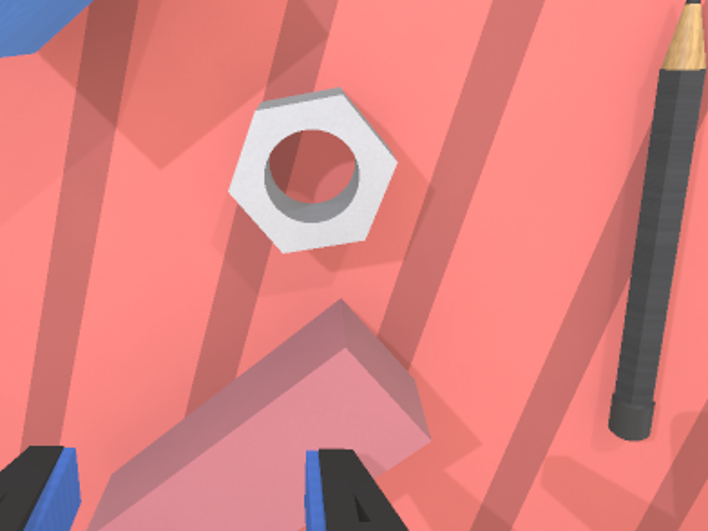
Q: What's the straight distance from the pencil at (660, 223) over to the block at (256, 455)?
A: 10.6 cm
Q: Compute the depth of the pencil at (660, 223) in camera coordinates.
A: 16.3 cm
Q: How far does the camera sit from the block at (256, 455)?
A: 15.7 cm
